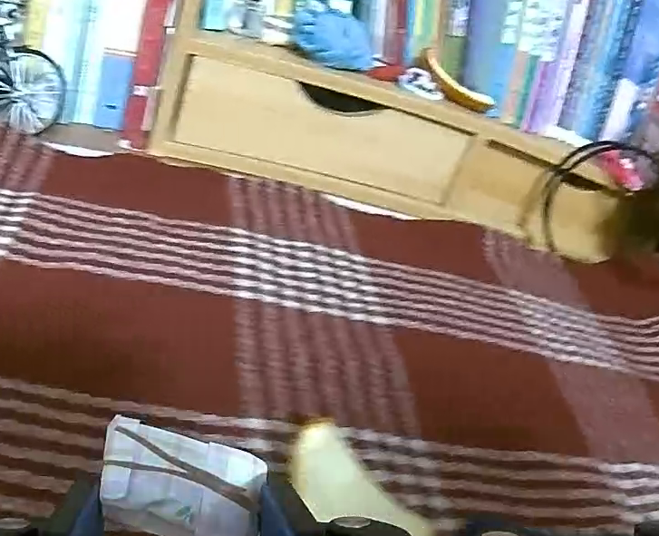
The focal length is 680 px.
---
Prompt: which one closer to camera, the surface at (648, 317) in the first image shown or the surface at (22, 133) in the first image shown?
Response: the surface at (22, 133) in the first image shown

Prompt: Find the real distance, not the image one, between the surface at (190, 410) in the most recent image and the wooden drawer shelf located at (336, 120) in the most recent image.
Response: ~0.306 m

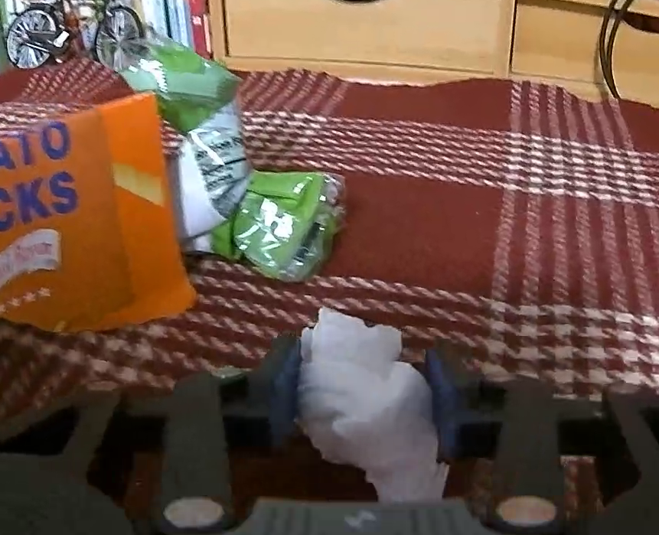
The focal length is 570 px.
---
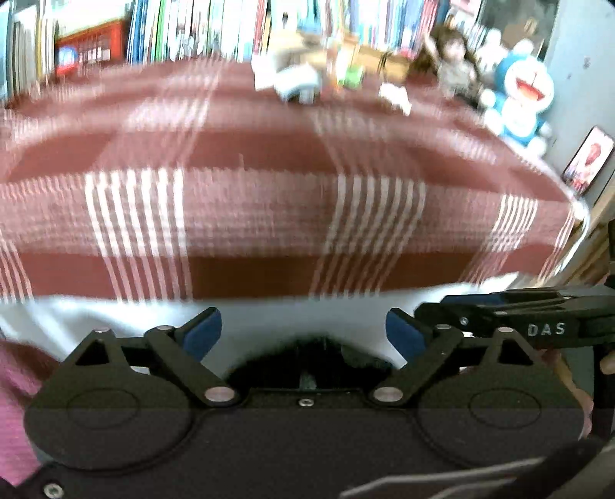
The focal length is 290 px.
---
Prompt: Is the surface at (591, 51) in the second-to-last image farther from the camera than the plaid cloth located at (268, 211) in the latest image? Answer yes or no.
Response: yes

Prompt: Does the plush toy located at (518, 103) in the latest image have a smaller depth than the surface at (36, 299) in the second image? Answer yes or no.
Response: no

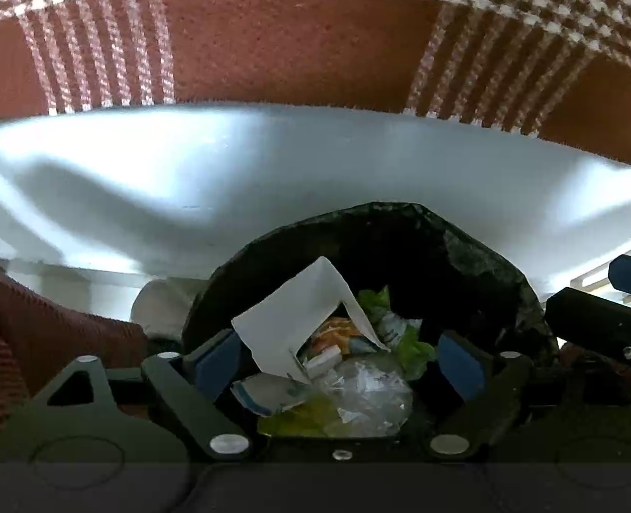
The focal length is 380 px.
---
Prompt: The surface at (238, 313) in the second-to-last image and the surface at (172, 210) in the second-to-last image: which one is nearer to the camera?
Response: the surface at (172, 210) in the second-to-last image

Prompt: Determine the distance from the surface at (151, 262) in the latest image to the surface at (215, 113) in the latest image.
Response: ~0.339 m

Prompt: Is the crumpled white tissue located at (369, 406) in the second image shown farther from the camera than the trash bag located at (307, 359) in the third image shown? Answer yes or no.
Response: no

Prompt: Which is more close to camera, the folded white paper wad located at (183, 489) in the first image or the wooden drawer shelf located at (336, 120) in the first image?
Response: the folded white paper wad

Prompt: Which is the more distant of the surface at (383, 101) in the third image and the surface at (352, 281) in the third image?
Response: the surface at (383, 101) in the third image

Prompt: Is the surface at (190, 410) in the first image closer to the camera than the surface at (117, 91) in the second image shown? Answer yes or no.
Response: yes

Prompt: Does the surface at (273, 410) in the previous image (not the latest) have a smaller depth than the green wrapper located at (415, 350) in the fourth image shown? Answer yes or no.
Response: yes

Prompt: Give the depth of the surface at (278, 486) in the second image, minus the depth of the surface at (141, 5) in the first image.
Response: -0.285 m

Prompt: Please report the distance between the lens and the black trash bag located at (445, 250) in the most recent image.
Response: ~0.289 m

